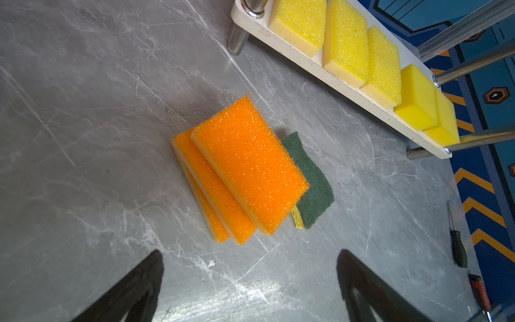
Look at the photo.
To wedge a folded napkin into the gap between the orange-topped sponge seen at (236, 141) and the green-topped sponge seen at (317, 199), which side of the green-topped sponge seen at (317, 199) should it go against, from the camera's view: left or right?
Left
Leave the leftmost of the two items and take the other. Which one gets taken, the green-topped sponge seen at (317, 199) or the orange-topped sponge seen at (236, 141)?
The green-topped sponge
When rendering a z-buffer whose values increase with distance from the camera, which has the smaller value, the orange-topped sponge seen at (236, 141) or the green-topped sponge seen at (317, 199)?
The orange-topped sponge
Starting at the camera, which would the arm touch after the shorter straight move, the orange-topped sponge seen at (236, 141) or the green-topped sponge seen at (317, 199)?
The orange-topped sponge
